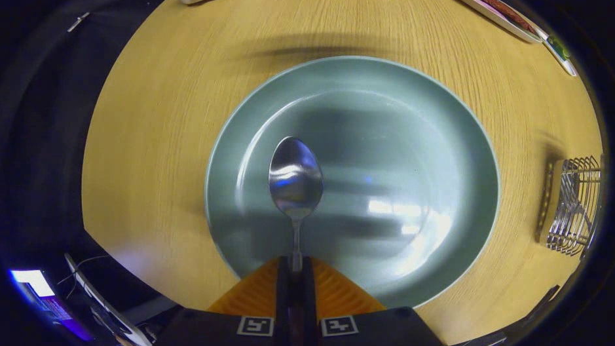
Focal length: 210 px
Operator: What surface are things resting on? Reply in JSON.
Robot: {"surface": "table", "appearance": "light wood grain"}
Operator: Kindly provide the distance between the wooden table located at (168, 130) and the point located at (240, 208). Reply in plain English.
Robot: Estimated: 5.6 inches.
Operator: How far off is the wooden table located at (168, 130) from whoever took this picture? Reply in plain English.
Robot: The depth is 8.0 inches.
Operator: More than 4 inches between the camera and the point located at (240, 208)? (yes/no)
Robot: yes
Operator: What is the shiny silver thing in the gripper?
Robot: It is a metal spoon.
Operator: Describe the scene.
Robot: A gripper with orange fingers holds a metal spoon over a large, round, pale green dish. The dish sits on a light wood-look table. A metal wire rack stands at the right, and a few partly visible items lie near the top right edge.
